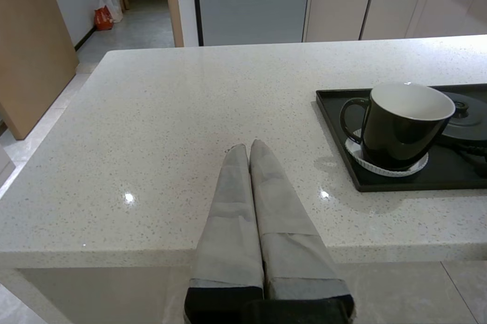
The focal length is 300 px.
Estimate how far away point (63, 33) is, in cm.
263.6
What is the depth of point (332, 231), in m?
0.35
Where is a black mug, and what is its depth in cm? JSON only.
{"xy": [409, 110], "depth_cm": 36.8}
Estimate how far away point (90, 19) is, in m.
3.51
